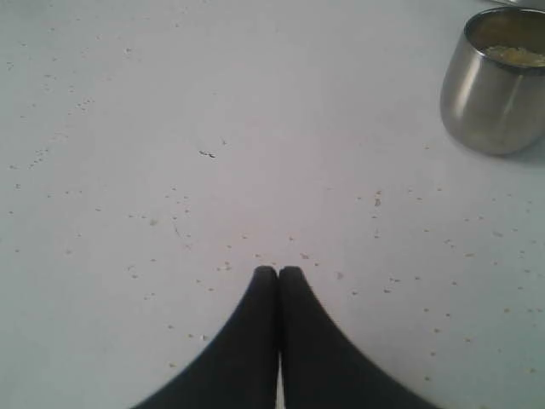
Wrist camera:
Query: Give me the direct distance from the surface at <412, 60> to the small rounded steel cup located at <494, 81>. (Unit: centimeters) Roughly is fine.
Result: approx 14 cm
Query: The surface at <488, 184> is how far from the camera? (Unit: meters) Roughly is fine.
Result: 0.28 m or so.
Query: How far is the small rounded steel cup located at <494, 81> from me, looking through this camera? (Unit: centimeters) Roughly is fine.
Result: The small rounded steel cup located at <494, 81> sits about 24 cm away.
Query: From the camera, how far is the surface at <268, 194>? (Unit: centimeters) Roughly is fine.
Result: I'd estimate 29 cm.
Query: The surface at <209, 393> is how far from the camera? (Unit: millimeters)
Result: It's 62 mm away.
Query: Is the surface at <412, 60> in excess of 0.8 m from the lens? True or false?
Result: false
